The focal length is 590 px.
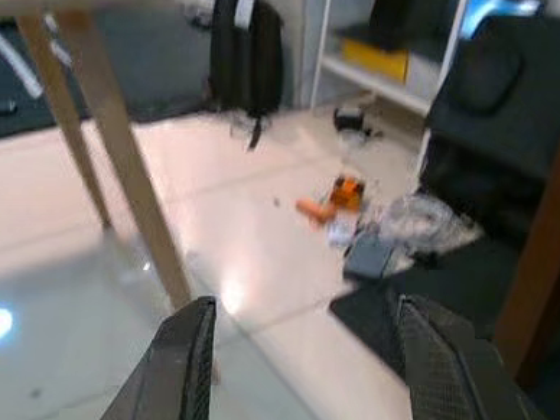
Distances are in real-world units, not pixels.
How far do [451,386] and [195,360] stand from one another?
37 mm

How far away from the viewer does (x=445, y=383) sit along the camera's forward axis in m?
0.086

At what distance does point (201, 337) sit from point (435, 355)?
0.037 m

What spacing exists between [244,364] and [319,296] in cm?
24.4

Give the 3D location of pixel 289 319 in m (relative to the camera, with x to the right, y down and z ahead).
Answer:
(0.018, 0.219, 1.153)

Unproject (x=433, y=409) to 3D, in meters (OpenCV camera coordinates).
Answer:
(0.024, 0.031, 0.091)

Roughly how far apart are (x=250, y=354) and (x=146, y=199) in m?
0.406

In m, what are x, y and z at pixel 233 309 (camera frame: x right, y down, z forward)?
(-0.096, 0.203, 1.173)

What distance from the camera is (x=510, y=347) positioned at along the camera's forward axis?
1.972 feet

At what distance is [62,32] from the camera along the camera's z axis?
2.254ft

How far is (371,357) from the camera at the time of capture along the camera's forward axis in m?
1.074

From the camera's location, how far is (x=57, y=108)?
3.768ft

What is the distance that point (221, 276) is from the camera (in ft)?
4.141

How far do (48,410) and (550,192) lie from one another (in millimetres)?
849

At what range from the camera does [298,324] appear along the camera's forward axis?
3.747ft

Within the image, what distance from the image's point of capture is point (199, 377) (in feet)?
0.279

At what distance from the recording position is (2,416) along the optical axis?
942mm

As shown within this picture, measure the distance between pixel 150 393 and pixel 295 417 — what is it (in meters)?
0.934
